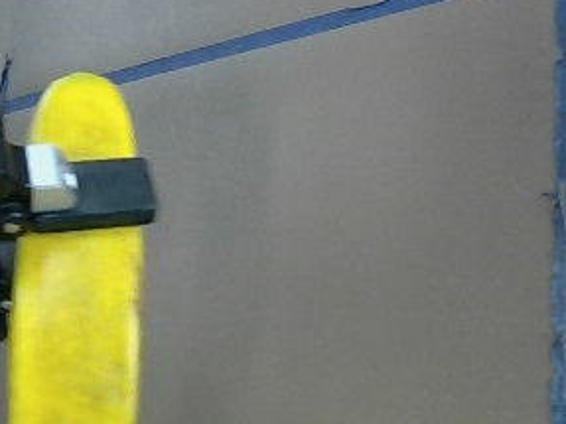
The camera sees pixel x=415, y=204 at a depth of 18 inches.
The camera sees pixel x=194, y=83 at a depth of 21 inches.
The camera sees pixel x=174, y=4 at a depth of 22 inches.
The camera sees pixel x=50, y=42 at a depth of 24 inches.
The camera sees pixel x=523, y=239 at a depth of 16 inches.
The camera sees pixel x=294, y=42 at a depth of 20 inches.
